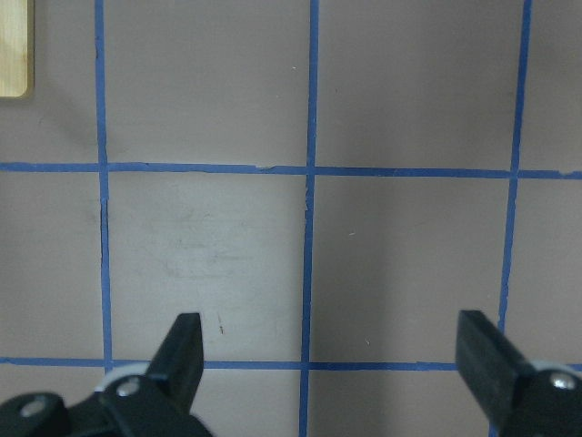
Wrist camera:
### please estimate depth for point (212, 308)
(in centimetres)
about 50.4 centimetres

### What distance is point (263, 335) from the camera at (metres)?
about 0.507 metres

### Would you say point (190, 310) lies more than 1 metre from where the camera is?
nope

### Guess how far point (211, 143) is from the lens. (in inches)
about 19.3 inches

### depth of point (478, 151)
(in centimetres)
about 49.8 centimetres

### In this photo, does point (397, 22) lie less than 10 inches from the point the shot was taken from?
nope

